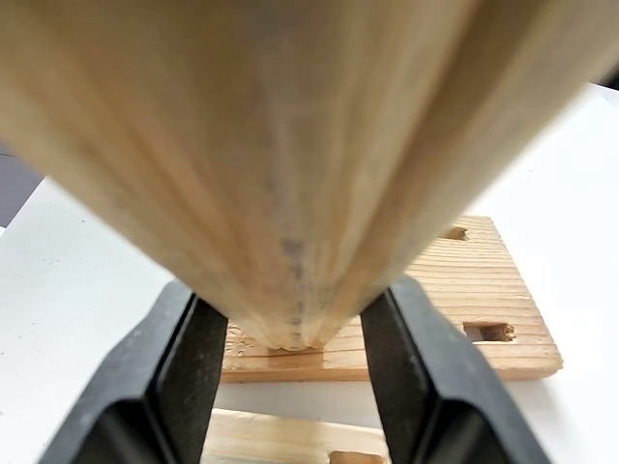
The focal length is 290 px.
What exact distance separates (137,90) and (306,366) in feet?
0.411

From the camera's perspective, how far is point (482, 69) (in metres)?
0.035

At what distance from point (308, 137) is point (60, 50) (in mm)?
28

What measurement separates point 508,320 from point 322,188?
0.552 ft

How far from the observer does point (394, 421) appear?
68 millimetres

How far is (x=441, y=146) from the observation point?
0.136 feet

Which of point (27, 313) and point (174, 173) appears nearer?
point (174, 173)

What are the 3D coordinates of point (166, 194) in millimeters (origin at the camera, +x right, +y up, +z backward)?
(-20, 8, -44)

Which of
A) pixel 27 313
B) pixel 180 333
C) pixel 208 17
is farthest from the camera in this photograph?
pixel 27 313

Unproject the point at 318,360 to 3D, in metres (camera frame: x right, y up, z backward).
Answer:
(0.007, -0.051, -0.134)

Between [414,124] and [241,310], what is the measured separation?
0.057 m

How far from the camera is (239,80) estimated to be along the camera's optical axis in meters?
0.033

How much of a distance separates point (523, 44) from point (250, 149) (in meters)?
0.034

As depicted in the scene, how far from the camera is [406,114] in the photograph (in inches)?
1.49

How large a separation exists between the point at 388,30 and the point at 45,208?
28.7cm

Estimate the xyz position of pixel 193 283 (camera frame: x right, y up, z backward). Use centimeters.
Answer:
(-2.4, -0.7, -6.3)

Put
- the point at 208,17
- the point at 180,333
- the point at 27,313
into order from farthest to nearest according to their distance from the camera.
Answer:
the point at 27,313 > the point at 180,333 > the point at 208,17

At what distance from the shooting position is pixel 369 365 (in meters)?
0.082

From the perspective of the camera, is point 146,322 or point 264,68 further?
point 146,322

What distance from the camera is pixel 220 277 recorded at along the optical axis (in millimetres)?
61

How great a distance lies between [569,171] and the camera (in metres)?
0.332

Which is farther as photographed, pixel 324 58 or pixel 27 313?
pixel 27 313

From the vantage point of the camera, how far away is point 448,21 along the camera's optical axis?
32mm
